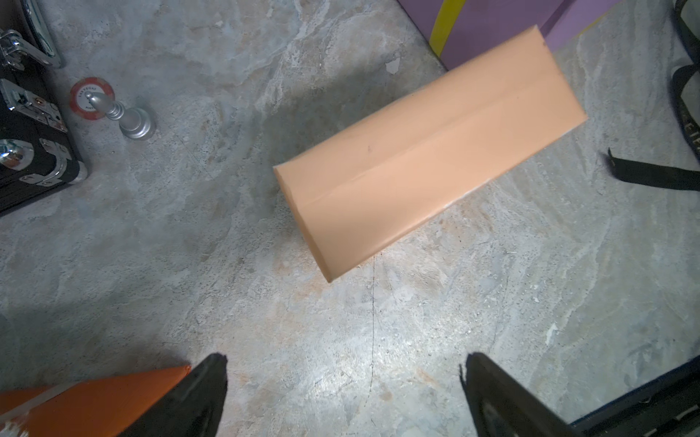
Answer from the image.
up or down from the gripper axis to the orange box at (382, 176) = up
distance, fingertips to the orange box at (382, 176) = 3 in
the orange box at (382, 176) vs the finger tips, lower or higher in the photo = higher
